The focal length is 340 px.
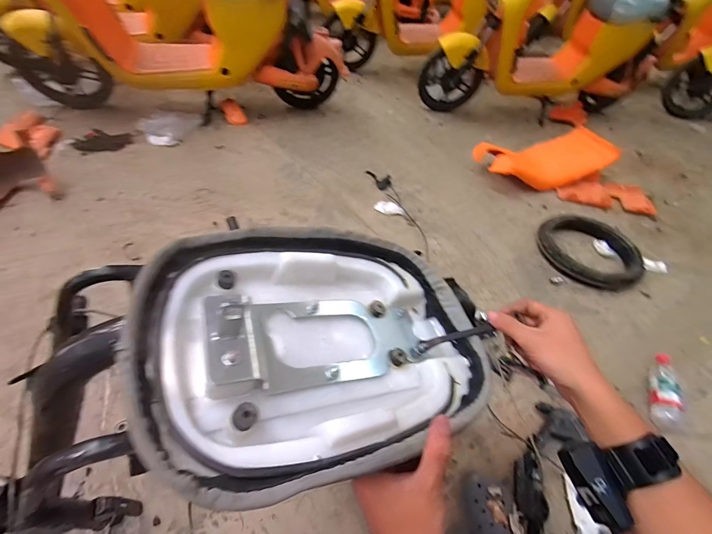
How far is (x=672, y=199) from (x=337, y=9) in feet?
6.426

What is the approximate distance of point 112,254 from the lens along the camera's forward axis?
1.107 metres

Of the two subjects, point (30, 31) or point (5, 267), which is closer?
point (5, 267)

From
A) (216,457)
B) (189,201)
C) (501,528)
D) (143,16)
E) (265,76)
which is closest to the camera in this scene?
(216,457)

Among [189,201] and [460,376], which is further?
[189,201]

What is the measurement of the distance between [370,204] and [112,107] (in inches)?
58.57

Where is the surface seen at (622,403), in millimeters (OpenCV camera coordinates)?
(268, 137, 344)

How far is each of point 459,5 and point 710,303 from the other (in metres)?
1.966

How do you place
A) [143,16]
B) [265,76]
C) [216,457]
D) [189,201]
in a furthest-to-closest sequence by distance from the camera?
[143,16]
[265,76]
[189,201]
[216,457]

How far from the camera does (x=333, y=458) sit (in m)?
0.282

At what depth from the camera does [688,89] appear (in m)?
1.858

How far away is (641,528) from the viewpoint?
1.011 feet

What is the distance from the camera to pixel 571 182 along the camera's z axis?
1.470 meters

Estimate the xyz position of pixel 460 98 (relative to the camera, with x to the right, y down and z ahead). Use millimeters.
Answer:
(584, -945, 1916)

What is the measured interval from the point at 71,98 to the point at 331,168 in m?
1.327

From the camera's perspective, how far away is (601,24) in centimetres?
147.5

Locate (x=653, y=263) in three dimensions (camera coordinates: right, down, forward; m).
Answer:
(1.075, -0.012, 1.233)

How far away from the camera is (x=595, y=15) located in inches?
58.27

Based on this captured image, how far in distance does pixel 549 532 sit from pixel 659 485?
1.876 ft

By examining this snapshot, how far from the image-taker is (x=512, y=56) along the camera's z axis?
158.9cm

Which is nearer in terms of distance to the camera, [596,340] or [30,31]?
[596,340]

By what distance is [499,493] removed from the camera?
70.8 cm

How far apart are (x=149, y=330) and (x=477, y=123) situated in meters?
2.075
